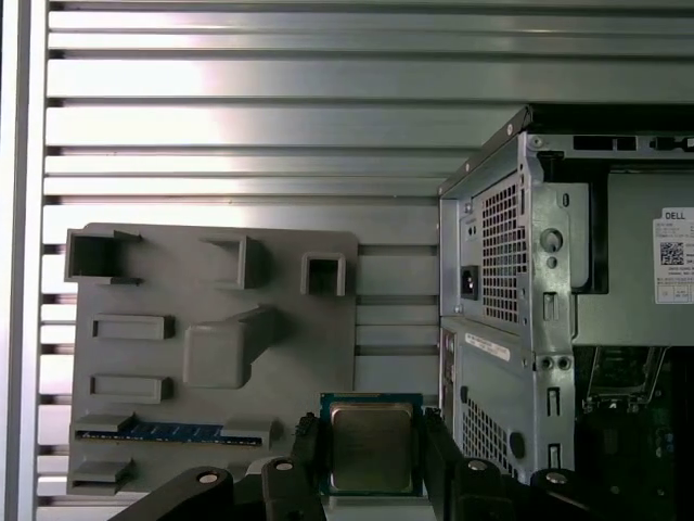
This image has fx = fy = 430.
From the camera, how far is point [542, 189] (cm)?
17.4
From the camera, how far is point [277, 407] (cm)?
33.3
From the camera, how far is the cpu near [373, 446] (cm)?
15.1
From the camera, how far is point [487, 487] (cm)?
9.7
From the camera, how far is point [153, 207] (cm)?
34.4
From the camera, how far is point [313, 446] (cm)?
12.8
